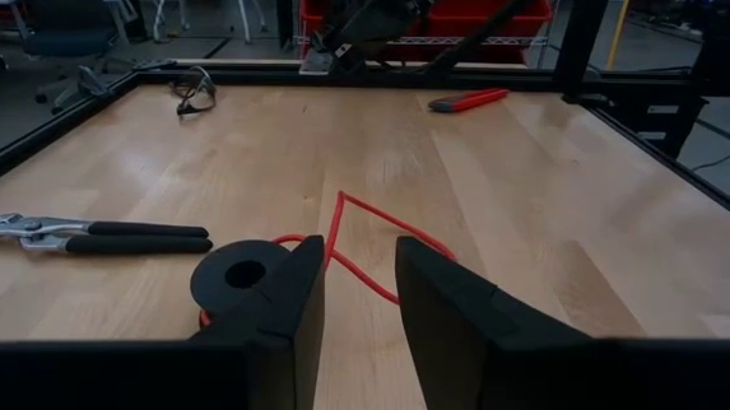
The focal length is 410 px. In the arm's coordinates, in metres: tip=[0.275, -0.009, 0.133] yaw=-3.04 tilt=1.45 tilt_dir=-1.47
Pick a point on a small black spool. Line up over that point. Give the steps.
Small black spool: pixel (241, 262)
Spot straight below the gripper: below the image
Gap right in the image ≈ -0.063 m
Gap up in the image ≈ 0.124 m
Image right, in the arm's axes = (cos(yaw), sin(yaw)) = (cos(-3.04), sin(-3.04)) = (-0.995, -0.101)
Image up, in the arm's axes = (-sin(yaw), cos(yaw)) = (0.101, -0.995)
Move = gap right × image right + gap up × image up = -0.063 × (-0.995, -0.101) + 0.124 × (0.101, -0.995) = (0.075, -0.117) m
Goal = tip + move = (0.275, -0.009) + (0.075, -0.117) = (0.350, -0.126) m
Length of the move = √(0.075² + (-0.117)²) = 0.139 m
Lined up before the move (within 0.02 m)? 0.139 ≥ 0.02, so no
